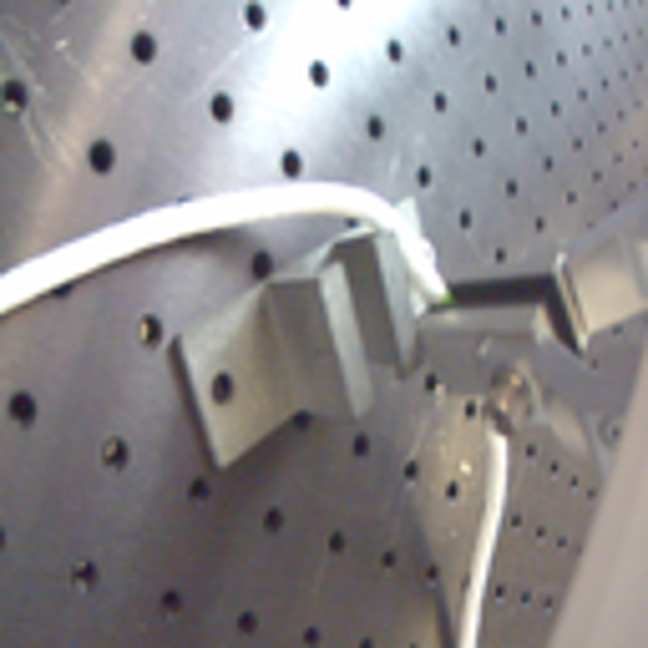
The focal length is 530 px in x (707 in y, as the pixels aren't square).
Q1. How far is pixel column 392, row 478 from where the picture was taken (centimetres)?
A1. 18.0 centimetres

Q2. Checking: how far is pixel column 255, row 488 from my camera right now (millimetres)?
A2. 148 millimetres

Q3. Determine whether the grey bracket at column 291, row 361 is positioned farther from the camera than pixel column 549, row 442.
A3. no

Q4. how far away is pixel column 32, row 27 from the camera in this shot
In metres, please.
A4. 0.108 metres

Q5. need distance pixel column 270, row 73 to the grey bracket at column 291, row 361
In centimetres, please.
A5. 6.3 centimetres

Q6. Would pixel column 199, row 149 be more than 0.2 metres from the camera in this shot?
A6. no

